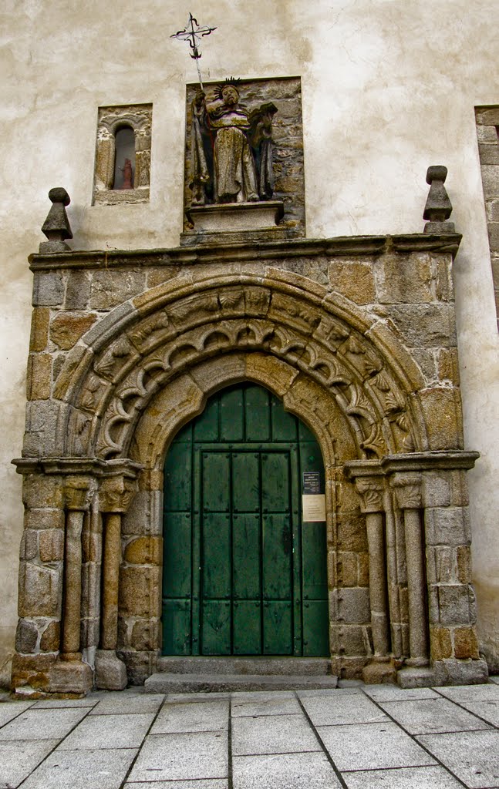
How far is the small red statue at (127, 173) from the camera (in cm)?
555.1
